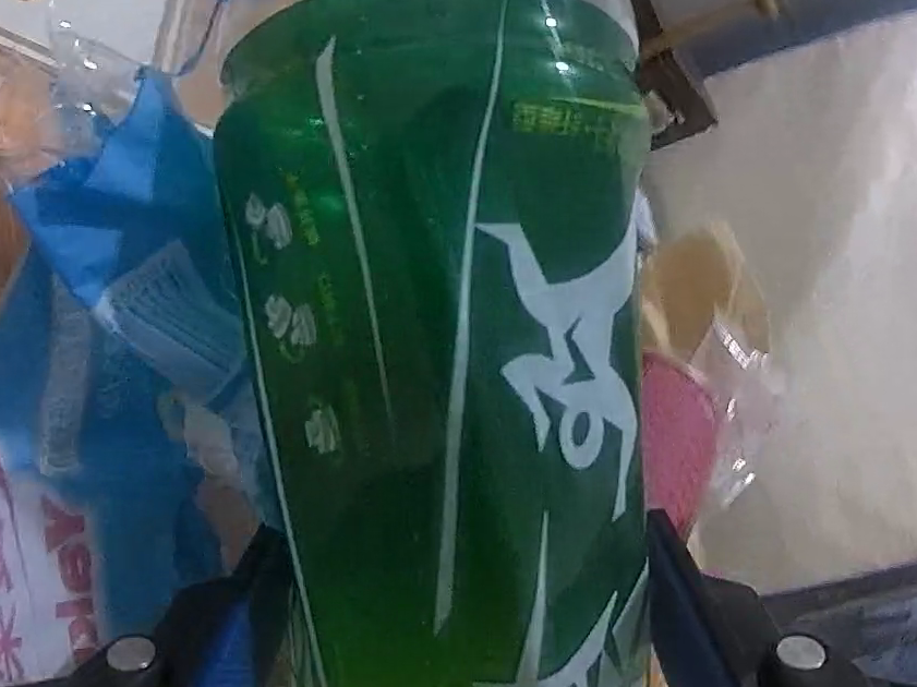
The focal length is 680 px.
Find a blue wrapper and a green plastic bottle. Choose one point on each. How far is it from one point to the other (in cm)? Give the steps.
Blue wrapper: at (31, 514), depth ≈ 11.2 cm
Green plastic bottle: at (456, 360), depth ≈ 8.6 cm
Difference in the image plane ≈ 9.1 cm
Depth difference = 11.2 − 8.6 = 2.6 cm
Total distance = √(difference in the image plane² + depth difference²) = √(9.1² + 2.6²) = 9.5 cm
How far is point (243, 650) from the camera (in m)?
0.087
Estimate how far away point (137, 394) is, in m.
0.134
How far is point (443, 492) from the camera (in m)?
0.087
